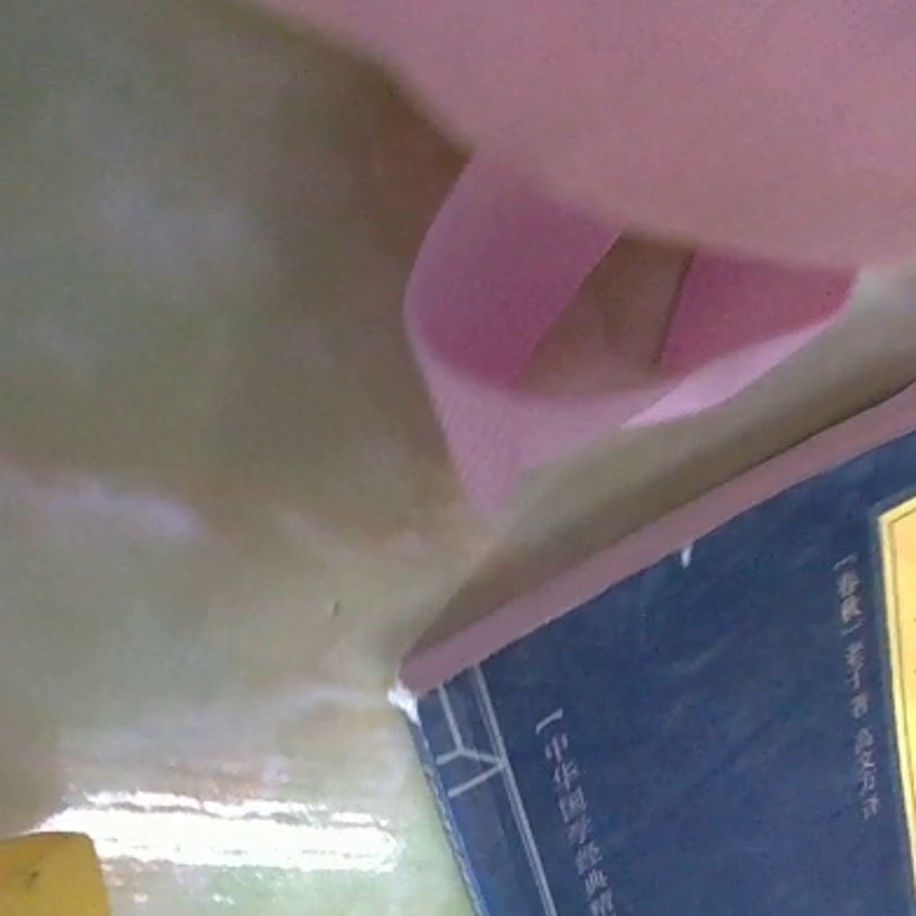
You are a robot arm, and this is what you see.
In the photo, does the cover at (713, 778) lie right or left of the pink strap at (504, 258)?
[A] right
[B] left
[A] right

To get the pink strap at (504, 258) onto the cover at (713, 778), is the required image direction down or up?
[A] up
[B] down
[B] down

